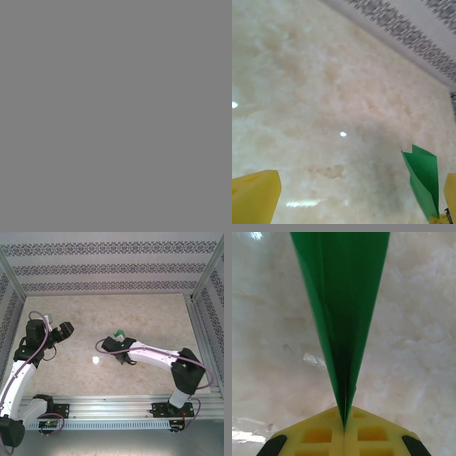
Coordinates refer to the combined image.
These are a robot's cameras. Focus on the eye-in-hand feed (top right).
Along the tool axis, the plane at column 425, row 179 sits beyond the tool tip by 163 mm.
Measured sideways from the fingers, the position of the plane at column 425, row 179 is 107 mm right.
